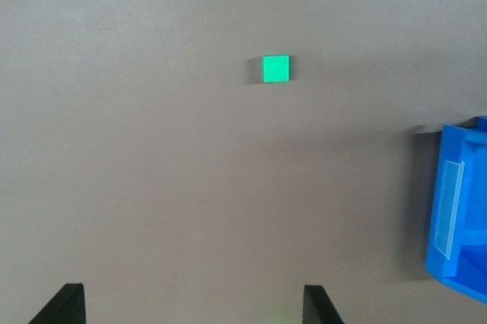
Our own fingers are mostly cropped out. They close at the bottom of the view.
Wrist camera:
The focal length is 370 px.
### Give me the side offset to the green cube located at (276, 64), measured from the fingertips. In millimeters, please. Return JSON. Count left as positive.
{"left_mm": -89}

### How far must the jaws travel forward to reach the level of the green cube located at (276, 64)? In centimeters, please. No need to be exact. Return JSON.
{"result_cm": 36}

